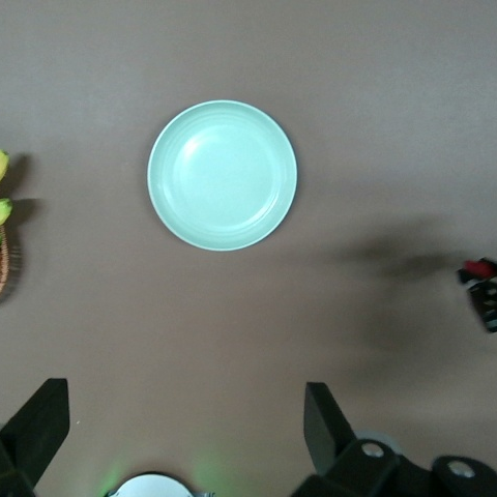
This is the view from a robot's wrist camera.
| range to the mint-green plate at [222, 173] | 55.4 cm |
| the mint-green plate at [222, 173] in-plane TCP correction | 2.3 cm right; 13.7 cm up |
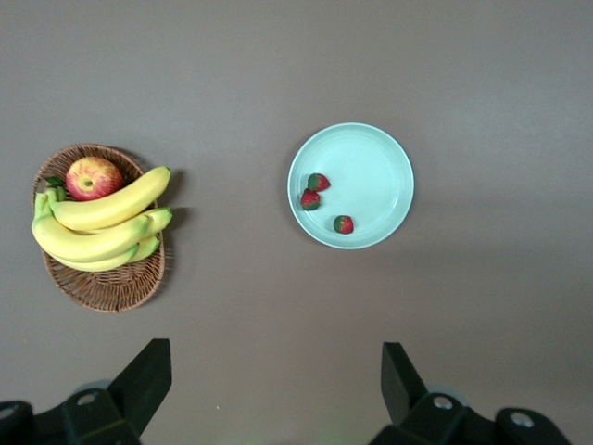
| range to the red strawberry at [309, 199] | 56.8 cm |
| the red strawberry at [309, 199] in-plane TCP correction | 2.6 cm right; 6.9 cm up |
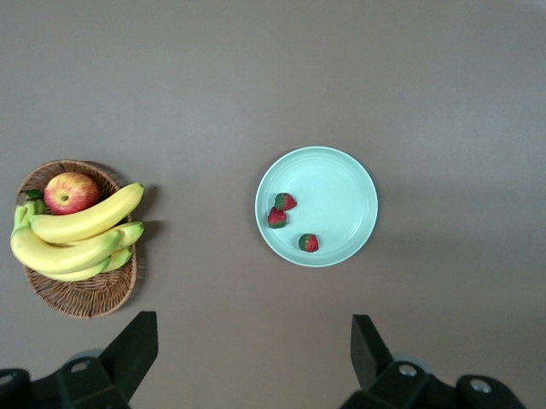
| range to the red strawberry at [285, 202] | 53.9 cm |
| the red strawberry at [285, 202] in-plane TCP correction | 2.5 cm right; 3.9 cm up |
